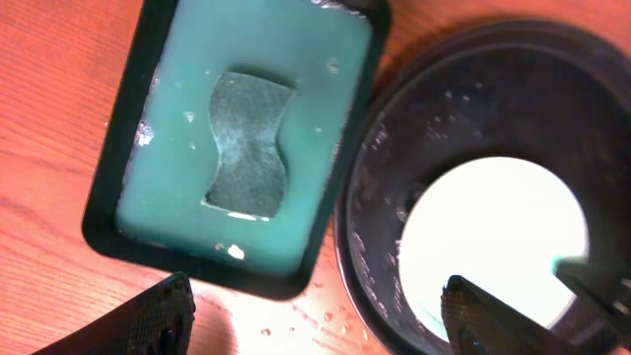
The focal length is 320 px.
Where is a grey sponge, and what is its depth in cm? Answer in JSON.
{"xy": [250, 143], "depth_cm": 27.9}
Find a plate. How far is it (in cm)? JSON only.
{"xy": [494, 237], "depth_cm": 32.2}
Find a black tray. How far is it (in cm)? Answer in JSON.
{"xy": [473, 94], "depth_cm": 30.5}
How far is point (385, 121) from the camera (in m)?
0.30
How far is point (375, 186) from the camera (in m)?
0.30
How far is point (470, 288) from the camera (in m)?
0.08
